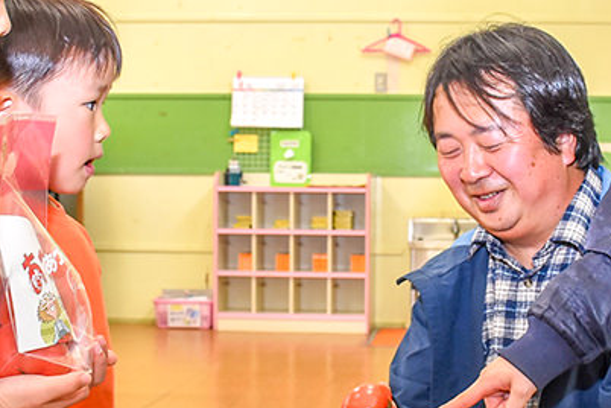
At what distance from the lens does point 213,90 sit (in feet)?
26.5

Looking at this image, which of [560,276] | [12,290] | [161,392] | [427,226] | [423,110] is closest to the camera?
[12,290]

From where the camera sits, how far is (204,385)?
550 centimetres

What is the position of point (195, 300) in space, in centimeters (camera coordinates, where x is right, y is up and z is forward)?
(-85, -76, 780)

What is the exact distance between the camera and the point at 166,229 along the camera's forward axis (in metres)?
8.18

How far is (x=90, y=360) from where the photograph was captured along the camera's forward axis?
50.2 inches

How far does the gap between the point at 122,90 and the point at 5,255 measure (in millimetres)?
7184

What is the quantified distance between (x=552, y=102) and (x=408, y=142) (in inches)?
246

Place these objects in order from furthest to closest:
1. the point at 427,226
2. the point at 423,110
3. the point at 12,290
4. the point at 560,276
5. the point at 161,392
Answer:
1. the point at 427,226
2. the point at 161,392
3. the point at 423,110
4. the point at 560,276
5. the point at 12,290

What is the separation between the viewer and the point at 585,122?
1.59m

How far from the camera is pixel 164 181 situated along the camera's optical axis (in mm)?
8195

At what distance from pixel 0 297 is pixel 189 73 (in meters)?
7.03

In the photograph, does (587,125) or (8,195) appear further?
(587,125)

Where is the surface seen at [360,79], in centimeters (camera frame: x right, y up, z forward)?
(45, 100, 783)

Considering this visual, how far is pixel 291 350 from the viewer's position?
671 centimetres

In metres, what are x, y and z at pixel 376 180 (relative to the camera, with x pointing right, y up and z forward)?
(0.58, 0.19, 7.84)

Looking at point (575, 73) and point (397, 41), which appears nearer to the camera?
point (575, 73)

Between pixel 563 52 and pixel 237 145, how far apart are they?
642 cm

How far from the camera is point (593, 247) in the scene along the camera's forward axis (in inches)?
57.3

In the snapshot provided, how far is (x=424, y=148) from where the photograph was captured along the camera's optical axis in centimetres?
772

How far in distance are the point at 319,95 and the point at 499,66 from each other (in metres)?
6.34

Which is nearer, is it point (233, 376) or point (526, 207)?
point (526, 207)

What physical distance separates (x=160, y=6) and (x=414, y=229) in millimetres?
2783
